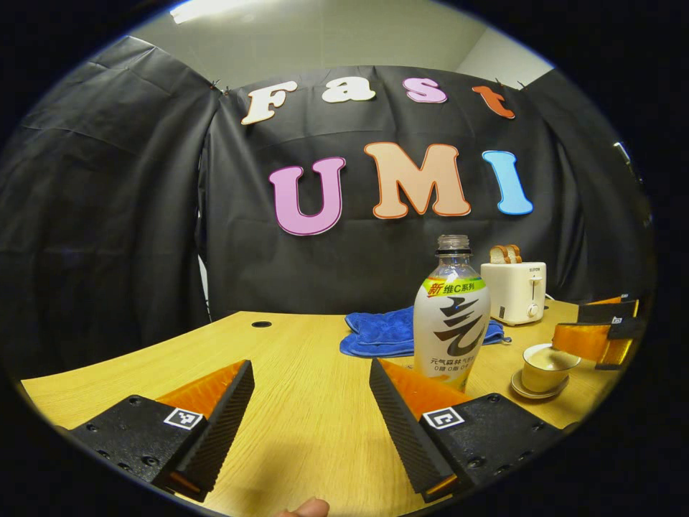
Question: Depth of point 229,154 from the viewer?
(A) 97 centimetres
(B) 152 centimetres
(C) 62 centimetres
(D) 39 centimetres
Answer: A

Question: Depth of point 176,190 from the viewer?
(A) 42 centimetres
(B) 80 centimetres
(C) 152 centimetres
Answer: B

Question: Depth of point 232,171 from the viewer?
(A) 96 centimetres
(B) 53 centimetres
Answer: A

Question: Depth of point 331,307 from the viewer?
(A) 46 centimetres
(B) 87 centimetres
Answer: B

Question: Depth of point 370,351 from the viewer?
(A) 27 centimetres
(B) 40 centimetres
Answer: B

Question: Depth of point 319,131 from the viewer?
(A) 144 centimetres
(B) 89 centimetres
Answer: B

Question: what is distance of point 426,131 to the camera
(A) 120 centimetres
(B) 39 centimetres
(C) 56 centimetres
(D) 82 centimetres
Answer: D

